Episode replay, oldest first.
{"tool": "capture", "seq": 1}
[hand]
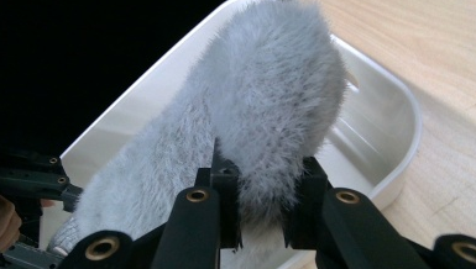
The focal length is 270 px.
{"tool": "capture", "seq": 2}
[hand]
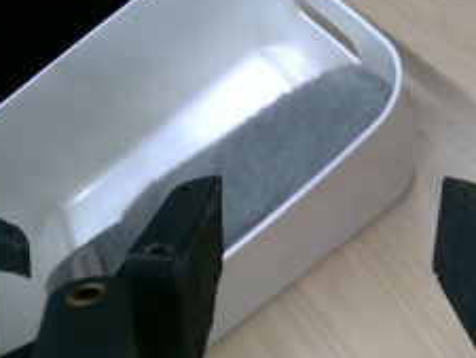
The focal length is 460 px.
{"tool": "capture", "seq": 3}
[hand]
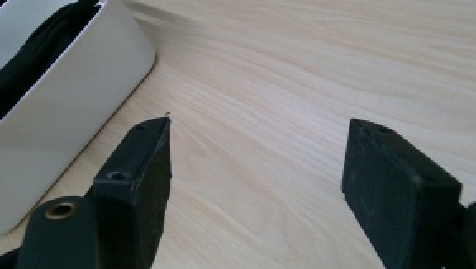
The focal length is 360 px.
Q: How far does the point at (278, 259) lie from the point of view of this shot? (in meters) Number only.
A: 0.245
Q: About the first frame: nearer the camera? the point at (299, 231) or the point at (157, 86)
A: point at (299, 231)
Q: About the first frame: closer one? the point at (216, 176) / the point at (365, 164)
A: point at (216, 176)
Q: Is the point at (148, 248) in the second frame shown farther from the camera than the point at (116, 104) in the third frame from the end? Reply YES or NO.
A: NO
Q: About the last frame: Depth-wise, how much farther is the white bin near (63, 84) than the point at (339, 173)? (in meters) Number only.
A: 0.059
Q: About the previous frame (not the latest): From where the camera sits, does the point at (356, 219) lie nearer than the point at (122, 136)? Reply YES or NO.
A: YES
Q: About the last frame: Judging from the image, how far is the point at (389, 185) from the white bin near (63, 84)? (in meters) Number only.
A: 0.308
